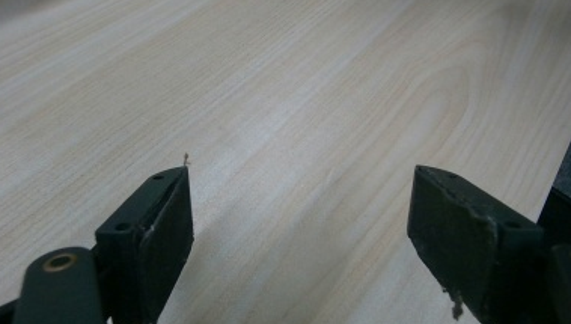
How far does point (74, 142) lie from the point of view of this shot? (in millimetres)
127 mm

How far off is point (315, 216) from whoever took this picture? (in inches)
5.1 in

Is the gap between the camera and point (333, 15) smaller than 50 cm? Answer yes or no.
yes

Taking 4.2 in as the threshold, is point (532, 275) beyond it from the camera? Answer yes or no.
no

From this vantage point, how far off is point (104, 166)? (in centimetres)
12.5 cm

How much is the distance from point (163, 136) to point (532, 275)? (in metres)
0.126 m

